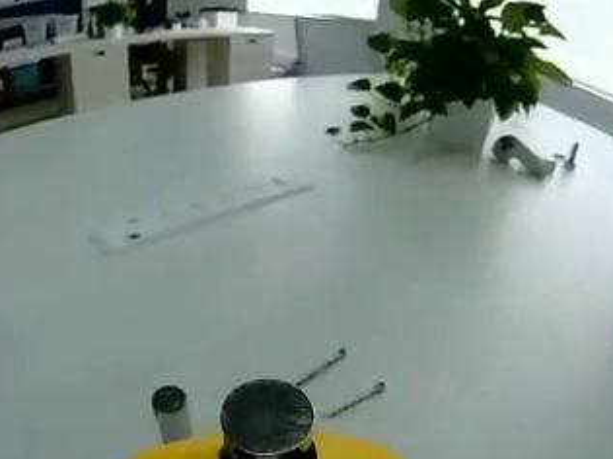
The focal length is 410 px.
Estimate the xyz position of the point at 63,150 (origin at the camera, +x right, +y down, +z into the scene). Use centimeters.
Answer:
(-43.0, -14.9, 63.6)

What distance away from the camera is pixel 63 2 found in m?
3.661

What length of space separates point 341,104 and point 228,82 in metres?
2.321

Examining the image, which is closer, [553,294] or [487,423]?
[487,423]

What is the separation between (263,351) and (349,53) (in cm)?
157.4

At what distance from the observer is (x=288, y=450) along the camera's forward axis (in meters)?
0.077

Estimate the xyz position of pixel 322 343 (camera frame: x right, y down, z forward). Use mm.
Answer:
(14, 93, 329)

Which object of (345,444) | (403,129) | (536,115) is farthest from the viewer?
(536,115)

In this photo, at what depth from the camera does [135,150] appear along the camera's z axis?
0.648 meters

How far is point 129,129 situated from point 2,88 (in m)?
4.325

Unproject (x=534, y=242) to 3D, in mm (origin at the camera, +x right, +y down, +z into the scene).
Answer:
(325, 13, 523)

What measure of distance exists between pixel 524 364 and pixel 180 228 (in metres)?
0.388

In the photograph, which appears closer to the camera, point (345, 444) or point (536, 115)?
point (345, 444)

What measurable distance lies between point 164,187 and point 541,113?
1.564 m

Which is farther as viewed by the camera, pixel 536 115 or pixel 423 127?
pixel 536 115

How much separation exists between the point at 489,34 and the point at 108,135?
771 millimetres

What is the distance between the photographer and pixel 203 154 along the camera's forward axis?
0.649 meters

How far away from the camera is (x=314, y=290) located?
386mm

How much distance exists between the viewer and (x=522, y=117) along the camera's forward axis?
4.225 feet

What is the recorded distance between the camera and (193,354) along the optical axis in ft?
0.991

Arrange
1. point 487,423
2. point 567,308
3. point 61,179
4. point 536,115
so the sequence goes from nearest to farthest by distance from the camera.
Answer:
point 487,423 → point 567,308 → point 61,179 → point 536,115

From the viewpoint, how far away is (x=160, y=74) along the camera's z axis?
3799 millimetres

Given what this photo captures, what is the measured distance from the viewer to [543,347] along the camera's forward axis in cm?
34.6
